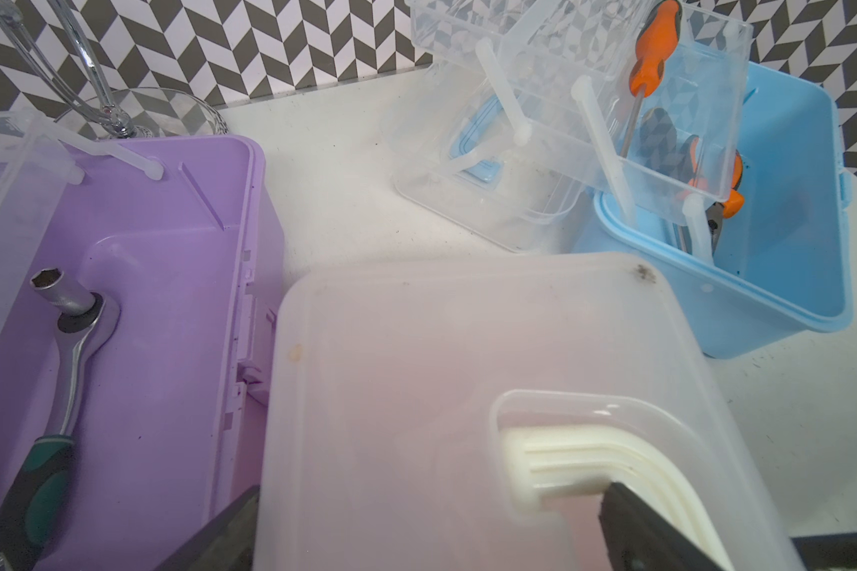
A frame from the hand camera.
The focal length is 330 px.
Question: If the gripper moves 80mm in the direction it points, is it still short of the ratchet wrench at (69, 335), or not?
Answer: Yep

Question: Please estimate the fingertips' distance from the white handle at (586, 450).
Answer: 50mm

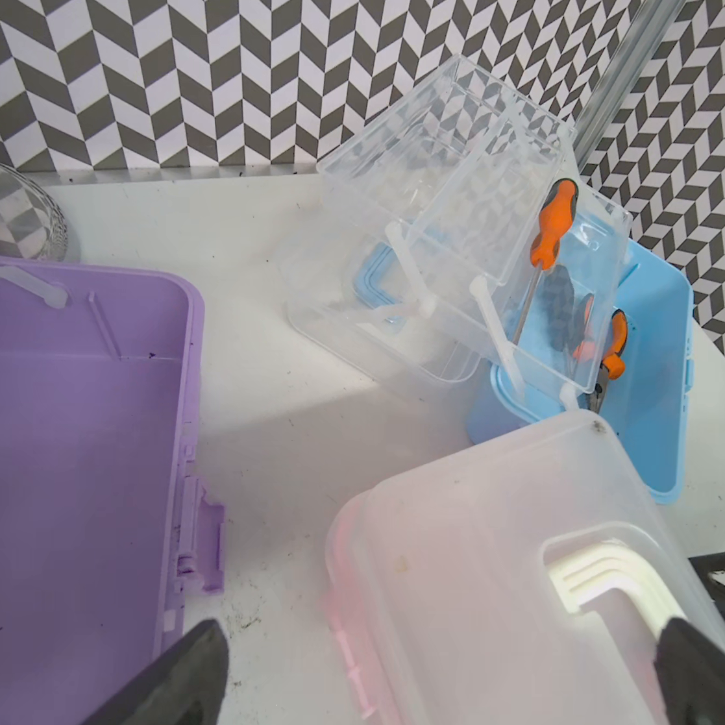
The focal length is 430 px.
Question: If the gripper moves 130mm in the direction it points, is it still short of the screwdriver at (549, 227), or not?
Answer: Yep

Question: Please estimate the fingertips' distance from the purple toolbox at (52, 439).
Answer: 268mm

